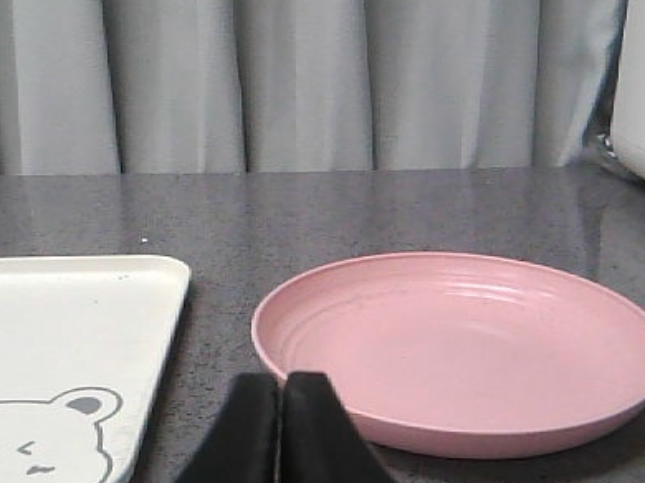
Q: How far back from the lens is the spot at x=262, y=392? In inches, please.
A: 4.2 in.
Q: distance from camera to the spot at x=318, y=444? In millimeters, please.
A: 95 mm.
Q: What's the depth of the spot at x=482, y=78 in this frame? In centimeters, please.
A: 78.1 cm.
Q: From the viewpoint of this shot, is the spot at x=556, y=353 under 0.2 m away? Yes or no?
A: No.
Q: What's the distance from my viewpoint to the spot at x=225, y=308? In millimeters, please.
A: 496 mm.
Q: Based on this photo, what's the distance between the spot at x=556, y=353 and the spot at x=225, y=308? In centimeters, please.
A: 19.2 cm.
